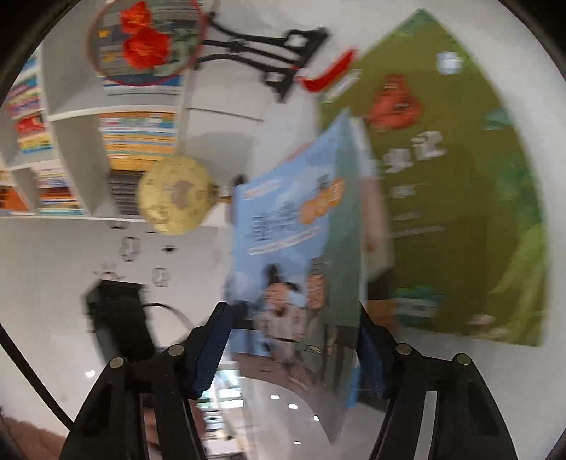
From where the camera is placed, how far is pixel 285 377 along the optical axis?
16.5 centimetres

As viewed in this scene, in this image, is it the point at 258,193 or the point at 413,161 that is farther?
the point at 258,193

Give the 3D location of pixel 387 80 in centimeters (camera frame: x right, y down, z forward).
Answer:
(7.6, -12.9, 11.3)

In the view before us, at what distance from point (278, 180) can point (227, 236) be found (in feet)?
1.560

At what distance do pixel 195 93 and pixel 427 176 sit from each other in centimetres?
44.5

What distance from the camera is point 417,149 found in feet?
0.331

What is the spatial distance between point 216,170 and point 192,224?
19.0 centimetres

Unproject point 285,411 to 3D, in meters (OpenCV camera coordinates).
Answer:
(0.000, 0.214, 0.233)

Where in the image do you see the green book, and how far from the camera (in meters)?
[460, 212], 0.080 meters

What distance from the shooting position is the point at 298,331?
0.528 feet

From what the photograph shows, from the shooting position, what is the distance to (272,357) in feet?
0.588

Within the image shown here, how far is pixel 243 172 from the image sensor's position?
0.515 m

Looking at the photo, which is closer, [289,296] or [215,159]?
[289,296]

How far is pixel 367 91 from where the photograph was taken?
0.440ft

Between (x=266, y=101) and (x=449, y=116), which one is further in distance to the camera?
(x=266, y=101)

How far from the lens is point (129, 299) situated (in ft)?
0.602

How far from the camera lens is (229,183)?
2.008 ft

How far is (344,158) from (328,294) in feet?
0.318
